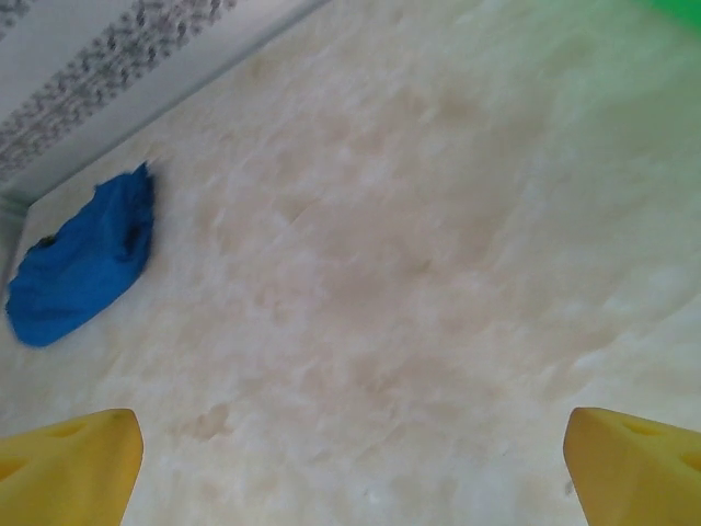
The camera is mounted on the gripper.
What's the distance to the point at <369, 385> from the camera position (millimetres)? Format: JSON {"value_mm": 296}
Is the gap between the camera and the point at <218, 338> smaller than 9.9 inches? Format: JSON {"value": false}
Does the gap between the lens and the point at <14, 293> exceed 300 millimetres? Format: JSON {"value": true}
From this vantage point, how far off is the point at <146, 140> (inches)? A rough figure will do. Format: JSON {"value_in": 24}
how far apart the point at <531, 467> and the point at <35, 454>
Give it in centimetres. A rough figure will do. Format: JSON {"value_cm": 23}
